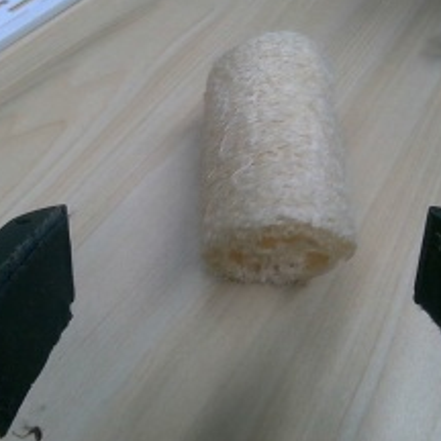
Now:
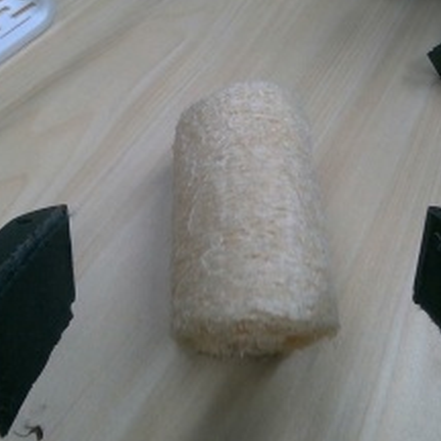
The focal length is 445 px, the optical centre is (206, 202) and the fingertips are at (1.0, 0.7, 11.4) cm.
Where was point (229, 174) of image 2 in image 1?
[259, 106]
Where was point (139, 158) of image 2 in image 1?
[170, 111]
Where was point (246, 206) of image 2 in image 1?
[275, 132]
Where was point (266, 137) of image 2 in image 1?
[294, 77]
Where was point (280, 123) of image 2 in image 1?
[307, 67]
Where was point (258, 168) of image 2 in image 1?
[286, 102]
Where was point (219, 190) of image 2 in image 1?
[250, 120]
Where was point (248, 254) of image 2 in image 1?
[275, 171]
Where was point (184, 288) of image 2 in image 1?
[215, 205]
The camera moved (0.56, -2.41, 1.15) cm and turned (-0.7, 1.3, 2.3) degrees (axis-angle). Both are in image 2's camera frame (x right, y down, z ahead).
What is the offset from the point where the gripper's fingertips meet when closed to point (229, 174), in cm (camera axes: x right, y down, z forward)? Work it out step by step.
Match in image 1: (259, 106)
Lens distortion: small
Without the rotation = (259, 106) rotated by (0.7, -1.3, -2.3) degrees = (245, 99)
Disparity in y = 99 − 174 = -75 px
Pixels from centre = 99 − 202 = -103 px
Depth = (focal length × move down − pixels from centre × move ahead) ÷ disparity = (445 × (-2.41) − (-103) × 1.15) ÷ (-75) = (-1072.45 − (-118.45)) ÷ (-75) = -954 ÷ (-75) = 12.7 cm
Right of the camera = (x − centre x) × depth ÷ focal length = (229 − 206) × 12.7 ÷ 445 = 0.7 cm
Down from the camera = (y − centre y) × depth ÷ focal length = (174 − 202) × 12.7 ÷ 445 = -0.8 cm
Offset = (right, down, depth) − fingertips = (0.7, -0.8, 12.7) − (1.0, 0.7, 11.4) = (-0.3, -1.5, 1.3) cm
Between the fingers? no
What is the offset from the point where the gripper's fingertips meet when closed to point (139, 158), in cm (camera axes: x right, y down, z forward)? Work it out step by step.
Match in image 1: (170, 111)
Lens distortion: small
Without the rotation = (170, 111) rotated by (0.7, -1.3, -2.3) degrees = (156, 107)
Disparity in y = 107 − 158 = -51 px
Pixels from centre = 107 − 202 = -95 px
Depth = (focal length × move down − pixels from centre × move ahead) ÷ disparity = (445 × (-2.41) − (-95) × 1.15) ÷ (-51) = (-1072.45 − (-109.25)) ÷ (-51) = -963.2 ÷ (-51) = 18.9 cm
Right of the camera = (x − centre x) × depth ÷ focal length = (139 − 206) × 18.9 ÷ 445 = -2.8 cm
Down from the camera = (y − centre y) × depth ÷ focal length = (158 − 202) × 18.9 ÷ 445 = -1.9 cm
Offset = (right, down, depth) − fingertips = (-2.8, -1.9, 18.9) − (1.0, 0.7, 11.4) = (-3.8, -2.6, 7.5) cm
Between the fingers? no
